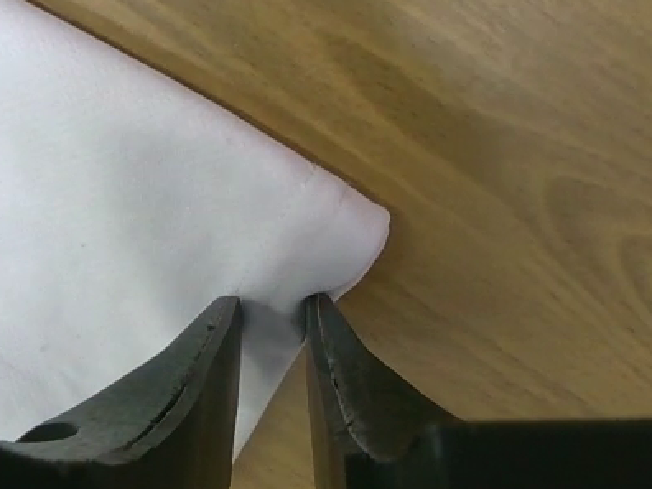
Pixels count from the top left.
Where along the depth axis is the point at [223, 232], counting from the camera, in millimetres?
146

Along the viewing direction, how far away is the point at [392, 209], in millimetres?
146

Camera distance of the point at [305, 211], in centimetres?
14.3

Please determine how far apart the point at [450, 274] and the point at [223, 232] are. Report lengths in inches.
2.1

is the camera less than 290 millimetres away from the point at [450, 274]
yes

